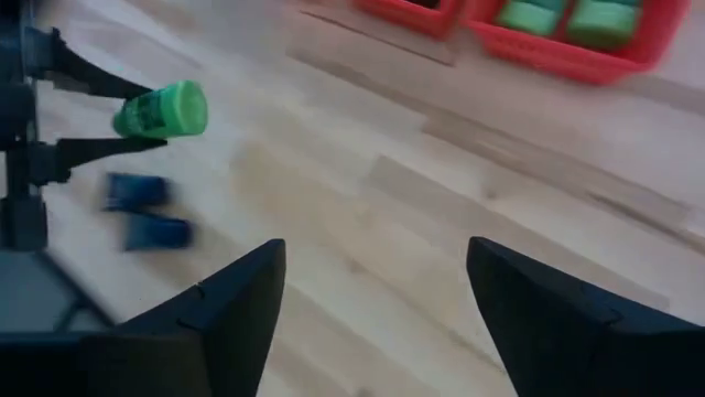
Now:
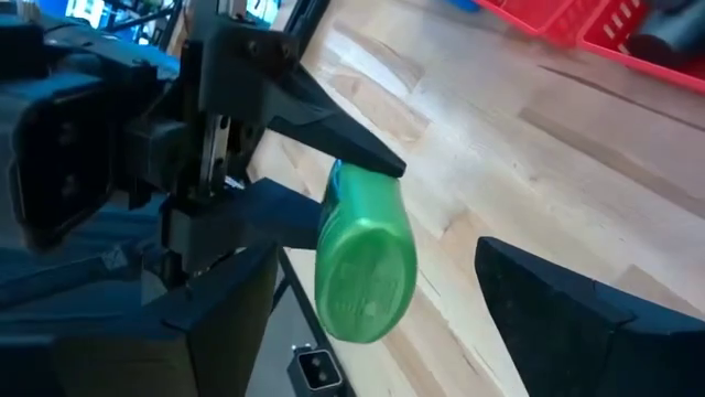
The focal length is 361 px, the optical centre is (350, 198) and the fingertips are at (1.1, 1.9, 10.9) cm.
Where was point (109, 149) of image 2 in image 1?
out of view
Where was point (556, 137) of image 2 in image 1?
[318, 68]
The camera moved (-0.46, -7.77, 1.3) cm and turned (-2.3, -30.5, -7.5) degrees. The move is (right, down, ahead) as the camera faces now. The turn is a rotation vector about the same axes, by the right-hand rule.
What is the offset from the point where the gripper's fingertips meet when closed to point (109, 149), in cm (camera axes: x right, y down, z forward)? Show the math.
Match in image 1: out of view, so can't triangulate
Depth by eye: about 12.5 cm
Right of the camera: about -8.5 cm
Down from the camera: about -1.7 cm
From the fingertips = (right, down, depth) - fingertips = (-8.5, -1.7, 12.5) - (1.1, 1.9, 10.9) = (-9.6, -3.6, 1.6) cm
Would the fingertips close on that exact spot? no
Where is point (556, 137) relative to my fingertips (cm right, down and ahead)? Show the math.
Match in image 1: (318, 68)
Lens distortion: small
Without the rotation = (318, 68) rotated by (2.3, 30.5, 7.5) degrees = (544, 45)
Disparity in y = 45 - 137 = -92 px
Pixels from centre = 45 - 198 = -153 px
Depth = (focal length * move down - pixels from centre * move ahead) / disparity = (361 * (-7.77) - (-153) * 1.3) / (-92) = (-2804.97 - (-198.9)) / (-92) = -2606.07 / (-92) = 28.3 cm
Right of the camera: about 16.3 cm
Down from the camera: about -4.8 cm
From the fingertips = (right, down, depth) - fingertips = (16.3, -4.8, 28.3) - (1.1, 1.9, 10.9) = (15.2, -6.7, 17.4) cm
Would the fingertips close on that exact spot? no
